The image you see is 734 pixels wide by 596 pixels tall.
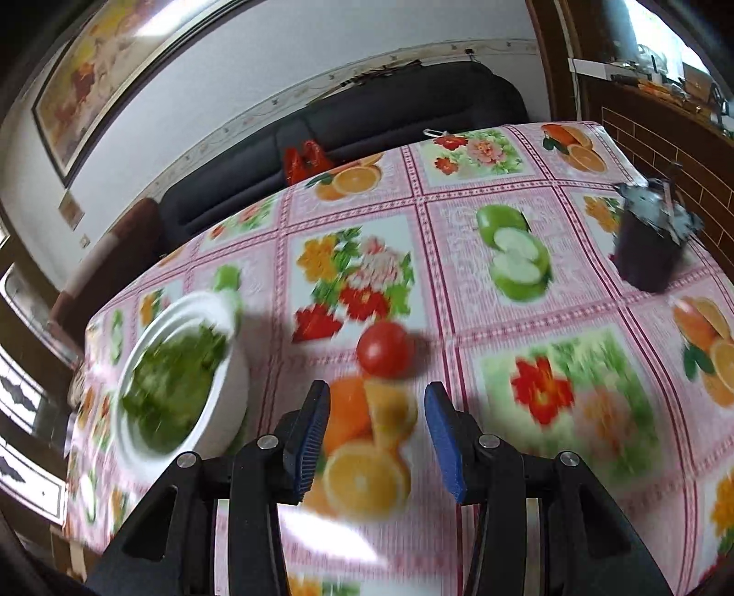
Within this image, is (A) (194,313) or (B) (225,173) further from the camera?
(B) (225,173)

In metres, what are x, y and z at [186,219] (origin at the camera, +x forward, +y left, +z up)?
(1.152, 0.957, 0.490)

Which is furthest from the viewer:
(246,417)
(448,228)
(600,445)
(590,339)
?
(448,228)

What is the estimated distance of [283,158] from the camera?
0.991m

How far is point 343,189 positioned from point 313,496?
240 millimetres

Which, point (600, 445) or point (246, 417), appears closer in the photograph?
point (600, 445)

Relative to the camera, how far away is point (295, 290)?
21.9 centimetres

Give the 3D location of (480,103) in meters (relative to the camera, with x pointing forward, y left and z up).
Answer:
(0.836, -0.426, 0.848)

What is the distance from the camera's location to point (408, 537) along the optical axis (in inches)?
4.03

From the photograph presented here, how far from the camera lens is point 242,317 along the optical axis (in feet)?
0.730

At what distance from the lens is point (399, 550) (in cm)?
9.9

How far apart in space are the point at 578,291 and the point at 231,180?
1339 millimetres

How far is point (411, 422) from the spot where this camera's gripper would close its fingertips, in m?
0.030

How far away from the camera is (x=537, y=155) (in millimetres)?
206

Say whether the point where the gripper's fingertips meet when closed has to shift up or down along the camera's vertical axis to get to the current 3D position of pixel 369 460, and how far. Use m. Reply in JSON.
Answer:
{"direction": "down", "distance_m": 0.039}

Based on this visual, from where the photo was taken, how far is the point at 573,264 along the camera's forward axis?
163 mm

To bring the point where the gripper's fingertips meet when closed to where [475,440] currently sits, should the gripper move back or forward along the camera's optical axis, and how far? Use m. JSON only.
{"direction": "back", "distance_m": 0.056}

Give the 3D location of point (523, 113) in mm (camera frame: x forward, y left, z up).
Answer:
(858, -643, 873)

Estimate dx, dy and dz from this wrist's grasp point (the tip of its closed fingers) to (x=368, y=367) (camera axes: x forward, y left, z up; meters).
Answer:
(0.024, 0.005, 0.008)

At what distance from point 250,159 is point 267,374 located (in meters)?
1.191

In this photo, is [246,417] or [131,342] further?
[131,342]

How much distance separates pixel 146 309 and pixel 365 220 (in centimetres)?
29.4

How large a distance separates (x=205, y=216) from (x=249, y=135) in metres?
0.467

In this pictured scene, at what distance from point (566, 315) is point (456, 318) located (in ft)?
0.236

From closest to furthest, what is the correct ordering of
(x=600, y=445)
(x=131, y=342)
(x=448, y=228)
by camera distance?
(x=600, y=445), (x=448, y=228), (x=131, y=342)

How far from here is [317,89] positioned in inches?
38.66

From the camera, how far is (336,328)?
19.6 cm
